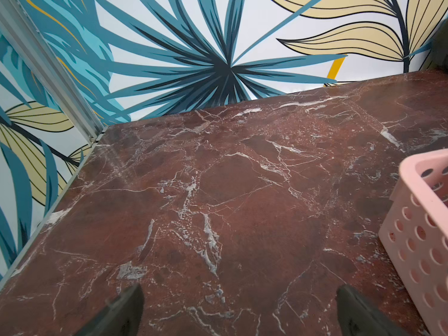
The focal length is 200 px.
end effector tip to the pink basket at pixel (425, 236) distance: 4.7 in.
